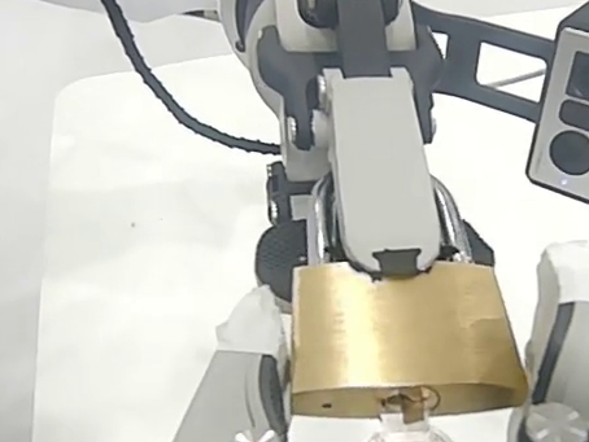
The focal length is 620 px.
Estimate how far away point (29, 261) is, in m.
1.43
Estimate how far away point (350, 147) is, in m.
0.14
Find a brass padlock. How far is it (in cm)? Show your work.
Location: (400, 348)
Endpoints: (290, 341), (512, 338)
Apparent size = √((512 - 290)² + (341 - 338)²) = 222 px
Actual size ≈ 4.6 cm
Distance from the camera = focal length × actual size / apparent size = 620 × 4.6 / 222 = 12.8 cm
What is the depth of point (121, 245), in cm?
47.5
